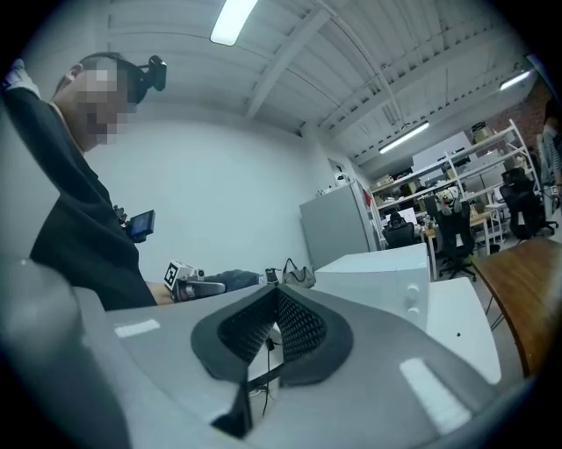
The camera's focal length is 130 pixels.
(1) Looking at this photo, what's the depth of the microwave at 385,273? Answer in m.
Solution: 0.35
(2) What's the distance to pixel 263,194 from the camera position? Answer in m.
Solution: 1.21
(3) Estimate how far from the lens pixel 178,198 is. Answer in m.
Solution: 0.80
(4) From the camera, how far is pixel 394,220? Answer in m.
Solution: 1.65
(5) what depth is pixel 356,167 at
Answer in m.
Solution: 3.00
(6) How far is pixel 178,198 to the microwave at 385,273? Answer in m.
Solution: 1.20
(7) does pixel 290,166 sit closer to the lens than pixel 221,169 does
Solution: No
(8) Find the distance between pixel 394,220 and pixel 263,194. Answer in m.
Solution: 1.95
